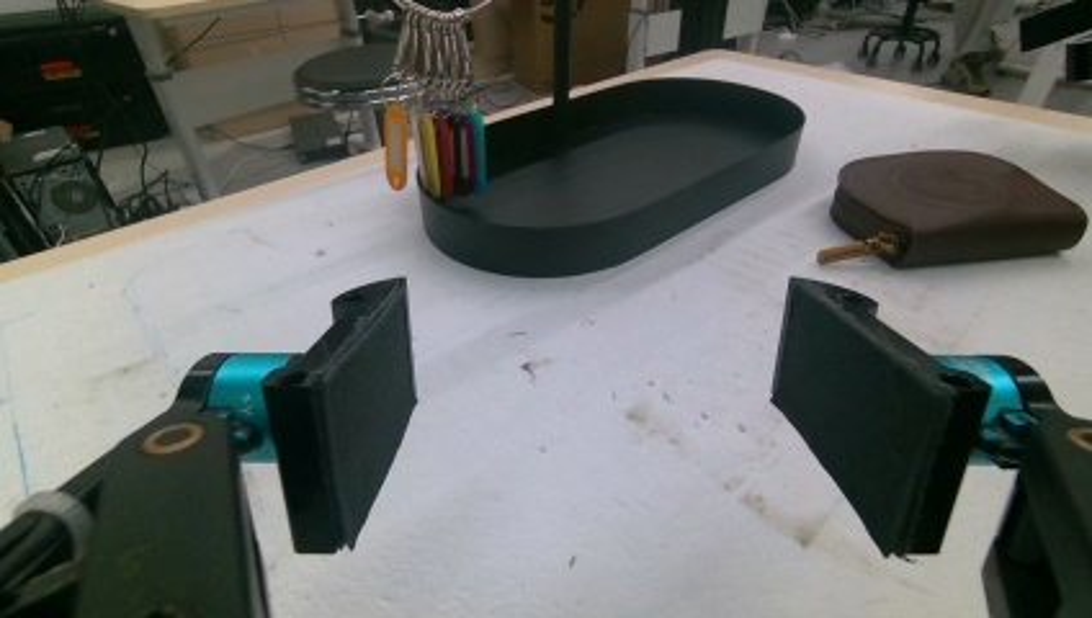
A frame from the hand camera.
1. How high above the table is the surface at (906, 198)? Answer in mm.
It's 27 millimetres up.
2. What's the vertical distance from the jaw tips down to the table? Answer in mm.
I'd estimate 91 millimetres.
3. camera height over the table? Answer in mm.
It's 166 millimetres up.
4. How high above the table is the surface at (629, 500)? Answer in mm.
Its height is 0 millimetres.
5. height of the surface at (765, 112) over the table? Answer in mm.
It's 18 millimetres up.
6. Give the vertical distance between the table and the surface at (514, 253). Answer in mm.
Its height is 15 millimetres.
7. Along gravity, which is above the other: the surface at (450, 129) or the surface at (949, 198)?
The surface at (450, 129) is higher.
